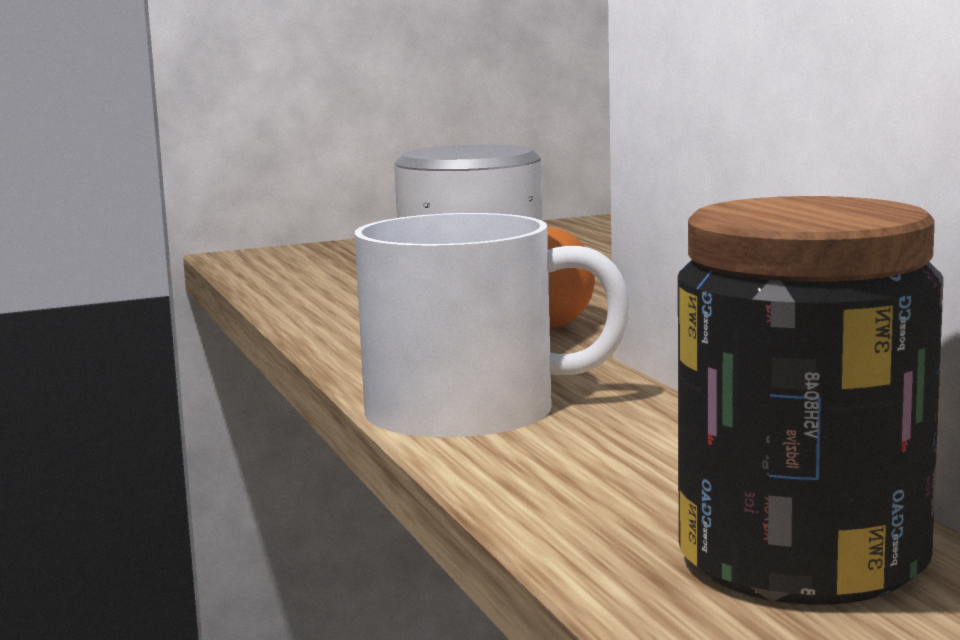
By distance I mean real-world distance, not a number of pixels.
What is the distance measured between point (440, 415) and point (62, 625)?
1.947m

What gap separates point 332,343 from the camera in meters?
0.796

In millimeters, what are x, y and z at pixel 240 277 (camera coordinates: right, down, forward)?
(-167, -30, 992)

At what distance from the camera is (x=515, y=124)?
1162 millimetres

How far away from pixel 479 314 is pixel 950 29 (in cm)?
22.9

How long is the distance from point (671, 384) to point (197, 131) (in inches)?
20.53

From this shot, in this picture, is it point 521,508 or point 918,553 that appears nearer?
point 918,553

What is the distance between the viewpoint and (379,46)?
1108mm

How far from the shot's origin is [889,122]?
507mm

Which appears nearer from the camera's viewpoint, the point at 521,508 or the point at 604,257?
the point at 521,508

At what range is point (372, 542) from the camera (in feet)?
3.909

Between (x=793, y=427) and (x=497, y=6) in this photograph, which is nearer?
(x=793, y=427)

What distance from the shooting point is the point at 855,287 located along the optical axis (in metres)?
0.418

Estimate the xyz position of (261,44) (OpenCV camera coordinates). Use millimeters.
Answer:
(-165, -208, 1076)

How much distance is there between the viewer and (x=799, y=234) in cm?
41.7

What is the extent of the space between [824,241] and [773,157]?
17.2cm

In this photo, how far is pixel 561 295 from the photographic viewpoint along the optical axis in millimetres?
781

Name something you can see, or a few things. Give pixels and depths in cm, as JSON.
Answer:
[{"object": "jar", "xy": [808, 396], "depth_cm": 42.3}]
